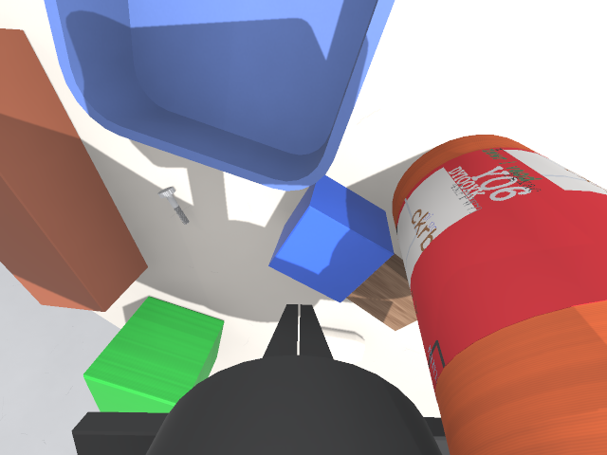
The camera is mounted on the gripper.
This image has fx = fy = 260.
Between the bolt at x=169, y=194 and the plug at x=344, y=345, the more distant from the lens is the plug.
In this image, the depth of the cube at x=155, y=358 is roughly 14.6 cm.
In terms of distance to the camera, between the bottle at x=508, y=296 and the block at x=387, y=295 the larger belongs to the block.
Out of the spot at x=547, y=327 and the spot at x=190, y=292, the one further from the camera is the spot at x=190, y=292.
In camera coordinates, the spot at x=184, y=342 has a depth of 15.8 cm.
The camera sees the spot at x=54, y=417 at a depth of 35.8 cm.
